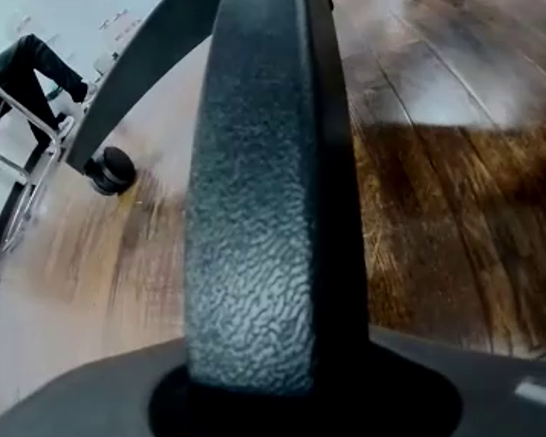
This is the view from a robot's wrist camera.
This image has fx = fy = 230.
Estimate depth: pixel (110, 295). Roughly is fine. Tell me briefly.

Around 23 cm.

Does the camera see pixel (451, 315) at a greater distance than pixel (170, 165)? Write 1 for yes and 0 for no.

0

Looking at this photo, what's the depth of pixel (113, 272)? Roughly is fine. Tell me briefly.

Roughly 24 cm.

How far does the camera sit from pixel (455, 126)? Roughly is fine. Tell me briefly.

About 14 cm.

